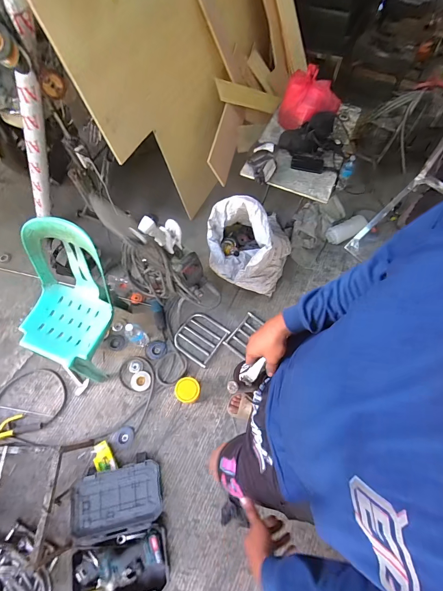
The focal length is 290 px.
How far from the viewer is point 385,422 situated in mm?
224

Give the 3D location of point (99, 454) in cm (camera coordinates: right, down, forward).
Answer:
(-55.7, 72.8, 133.4)

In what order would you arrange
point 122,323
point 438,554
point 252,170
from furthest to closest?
point 122,323 → point 252,170 → point 438,554

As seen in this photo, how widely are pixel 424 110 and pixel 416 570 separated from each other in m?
2.531

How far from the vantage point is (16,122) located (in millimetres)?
1388

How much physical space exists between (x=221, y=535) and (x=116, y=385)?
0.825 m

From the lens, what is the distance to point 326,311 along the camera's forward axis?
51.8cm

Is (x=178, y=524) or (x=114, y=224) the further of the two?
(x=178, y=524)

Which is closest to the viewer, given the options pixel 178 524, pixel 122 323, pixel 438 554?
pixel 438 554

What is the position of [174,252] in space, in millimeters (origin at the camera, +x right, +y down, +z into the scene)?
(-206, -190, 1279)

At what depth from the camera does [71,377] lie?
148.6 cm

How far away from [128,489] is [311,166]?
69.82 inches

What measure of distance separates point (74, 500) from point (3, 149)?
5.795 feet

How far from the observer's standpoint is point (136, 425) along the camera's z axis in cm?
143.2

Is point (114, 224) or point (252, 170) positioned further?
point (252, 170)

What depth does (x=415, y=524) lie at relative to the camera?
0.191 meters

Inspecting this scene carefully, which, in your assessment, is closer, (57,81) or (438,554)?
(438,554)

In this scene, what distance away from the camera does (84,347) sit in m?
1.330

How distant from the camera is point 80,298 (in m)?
1.411

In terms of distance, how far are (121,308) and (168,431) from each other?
27.55 inches

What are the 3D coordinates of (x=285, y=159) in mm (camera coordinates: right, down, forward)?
(327, -700, 1501)

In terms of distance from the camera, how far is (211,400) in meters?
1.469

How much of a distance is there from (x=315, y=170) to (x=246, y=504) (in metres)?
1.490
